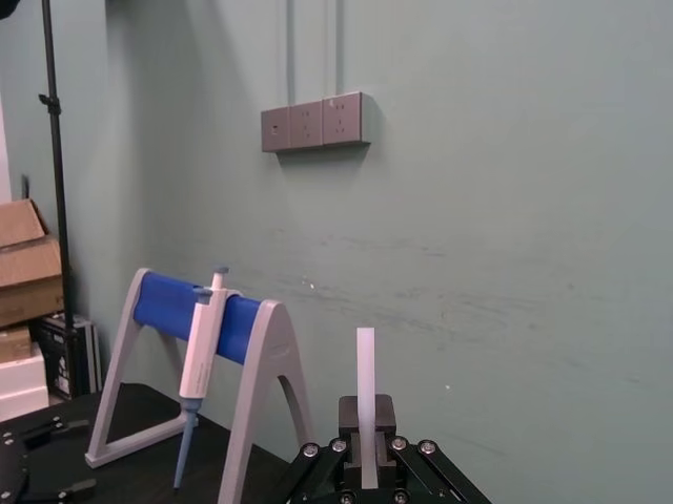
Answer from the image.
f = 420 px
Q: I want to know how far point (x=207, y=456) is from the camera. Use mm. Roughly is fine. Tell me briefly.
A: That's 603 mm.
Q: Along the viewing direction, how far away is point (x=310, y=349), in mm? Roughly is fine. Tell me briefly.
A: It's about 906 mm away.
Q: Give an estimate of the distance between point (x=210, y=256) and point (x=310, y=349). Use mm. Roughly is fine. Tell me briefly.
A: About 392 mm.
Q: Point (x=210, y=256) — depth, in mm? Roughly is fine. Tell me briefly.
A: 1094 mm from the camera.
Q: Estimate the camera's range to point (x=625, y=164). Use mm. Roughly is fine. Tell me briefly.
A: Roughly 530 mm.
